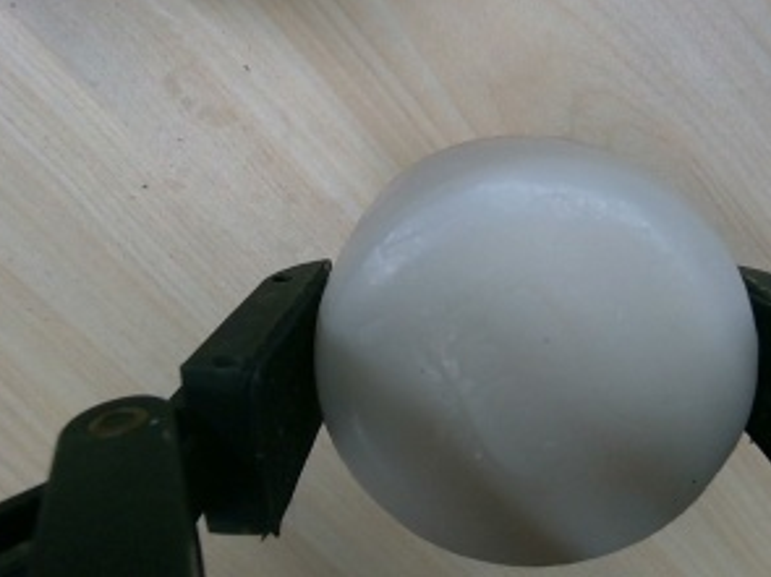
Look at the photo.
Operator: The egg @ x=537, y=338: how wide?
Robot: 6.1 cm
